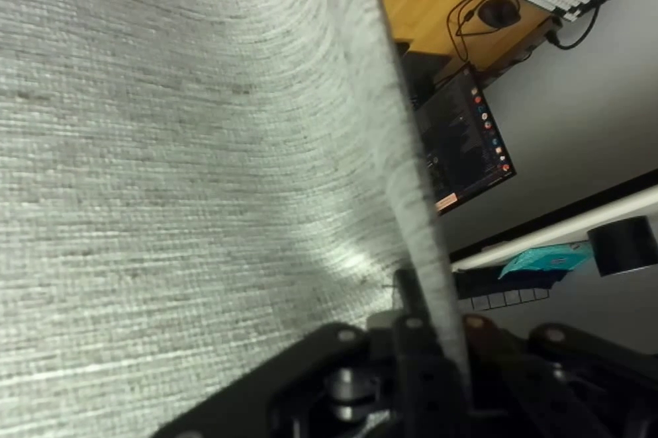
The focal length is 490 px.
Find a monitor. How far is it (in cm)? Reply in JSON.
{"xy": [465, 139], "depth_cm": 125.4}
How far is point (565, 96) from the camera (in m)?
1.359
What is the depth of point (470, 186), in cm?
126.6
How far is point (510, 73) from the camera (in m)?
1.516
